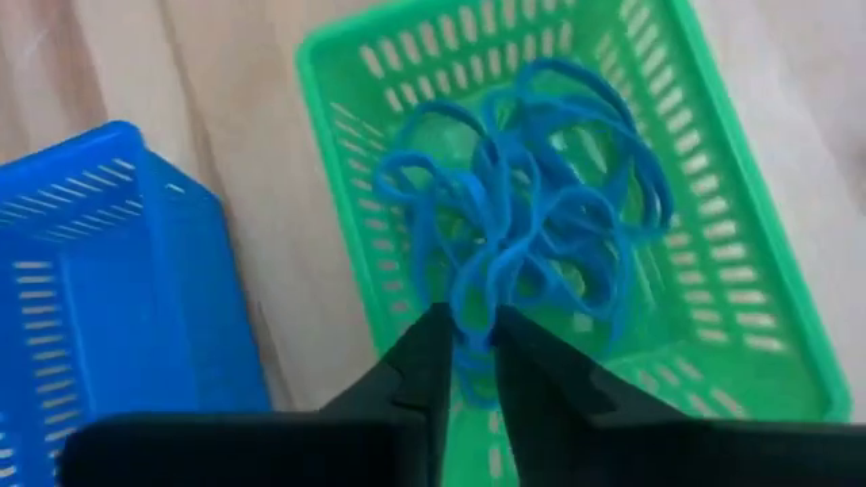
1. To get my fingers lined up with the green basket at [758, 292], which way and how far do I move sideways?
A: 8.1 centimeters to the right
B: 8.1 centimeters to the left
A
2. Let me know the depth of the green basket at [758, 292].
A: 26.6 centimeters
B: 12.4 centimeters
B
